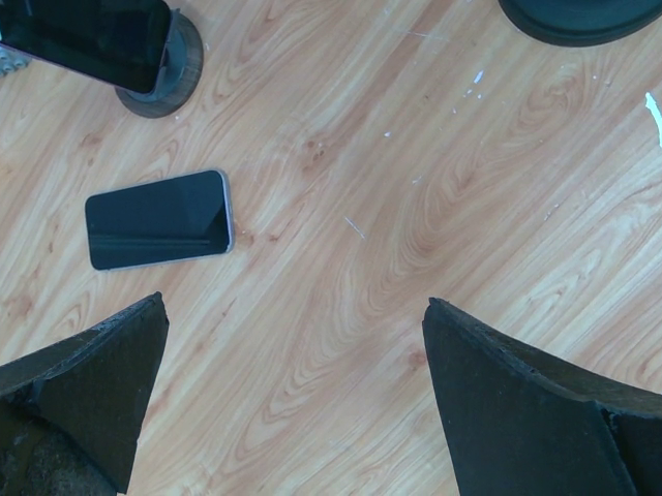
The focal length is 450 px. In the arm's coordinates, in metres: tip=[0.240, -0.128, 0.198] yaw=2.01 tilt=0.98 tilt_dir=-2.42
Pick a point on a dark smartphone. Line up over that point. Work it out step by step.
Dark smartphone: at (99, 36)
Where the gripper would land: (395, 285)
Offset right in the picture: about -0.183 m
Offset up in the picture: about 0.168 m
Picture right, in the arm's axes = (cos(yaw), sin(yaw)) = (cos(2.01), sin(2.01)) = (-0.425, 0.905)
Picture up, in the arm's axes = (-sin(yaw), cos(yaw)) = (-0.905, -0.425)
Move = offset right * picture right + offset up * picture up = -0.183 * (-0.425, 0.905) + 0.168 * (-0.905, -0.425) = (-0.074, -0.237) m
Target = tip + move = (0.240, -0.128) + (-0.074, -0.237) = (0.166, -0.365) m
Distance to move = sqrt((-0.074)^2 + (-0.237)^2) = 0.248 m
Lined up before moving (within 0.02 m)? 0.248 >= 0.02, so no
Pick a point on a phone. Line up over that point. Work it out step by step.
Phone: at (160, 221)
Where the gripper would land: (395, 285)
Offset right in the picture: about -0.197 m
Offset up in the picture: about 0.049 m
Picture right, in the arm's axes = (cos(yaw), sin(yaw)) = (cos(2.01), sin(2.01)) = (-0.425, 0.905)
Picture up, in the arm's axes = (-sin(yaw), cos(yaw)) = (-0.905, -0.425)
Move = offset right * picture right + offset up * picture up = -0.197 * (-0.425, 0.905) + 0.049 * (-0.905, -0.425) = (0.039, -0.199) m
Target = tip + move = (0.240, -0.128) + (0.039, -0.199) = (0.279, -0.327) m
Distance to move = sqrt(0.039^2 + (-0.199)^2) = 0.203 m
Lined up before moving (within 0.02 m)? 0.203 >= 0.02, so no
